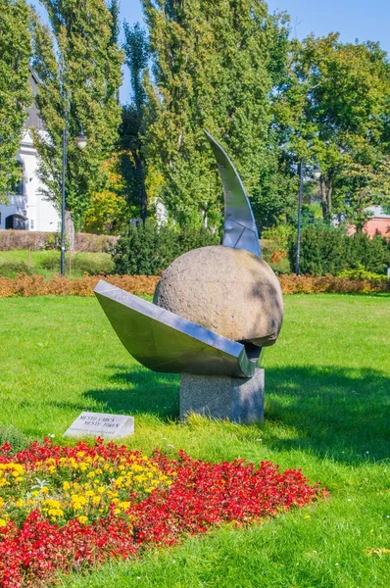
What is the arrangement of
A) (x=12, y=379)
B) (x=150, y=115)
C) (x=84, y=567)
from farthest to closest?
1. (x=150, y=115)
2. (x=12, y=379)
3. (x=84, y=567)

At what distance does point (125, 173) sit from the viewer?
1609 inches

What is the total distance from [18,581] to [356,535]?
2116mm

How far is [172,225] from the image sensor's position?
32.7 meters

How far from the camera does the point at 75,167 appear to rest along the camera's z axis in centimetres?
3334

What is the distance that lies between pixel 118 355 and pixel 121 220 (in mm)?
32783

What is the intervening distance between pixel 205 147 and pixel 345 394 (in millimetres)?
25634

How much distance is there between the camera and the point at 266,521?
17.0 ft

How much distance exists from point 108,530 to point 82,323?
1125 cm

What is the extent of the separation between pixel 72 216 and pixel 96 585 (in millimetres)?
31571

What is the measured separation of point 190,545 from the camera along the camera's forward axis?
15.3 ft

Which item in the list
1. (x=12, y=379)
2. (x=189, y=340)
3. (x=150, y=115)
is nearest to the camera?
(x=189, y=340)

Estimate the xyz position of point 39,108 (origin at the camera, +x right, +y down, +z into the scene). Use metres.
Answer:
(-6.87, -8.21, 33.25)

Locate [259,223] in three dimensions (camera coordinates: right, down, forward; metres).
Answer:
(4.11, -4.48, 48.09)

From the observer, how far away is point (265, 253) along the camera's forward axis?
39.3 m

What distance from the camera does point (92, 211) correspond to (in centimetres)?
4350

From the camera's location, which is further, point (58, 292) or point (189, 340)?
point (58, 292)

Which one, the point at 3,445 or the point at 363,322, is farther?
the point at 363,322

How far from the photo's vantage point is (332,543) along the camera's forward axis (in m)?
4.64

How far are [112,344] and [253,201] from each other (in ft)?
108

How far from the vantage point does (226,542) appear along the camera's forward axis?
4.66 metres

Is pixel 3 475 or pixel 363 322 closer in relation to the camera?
pixel 3 475

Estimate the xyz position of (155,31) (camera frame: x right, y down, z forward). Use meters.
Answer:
(-1.72, -11.39, 32.66)
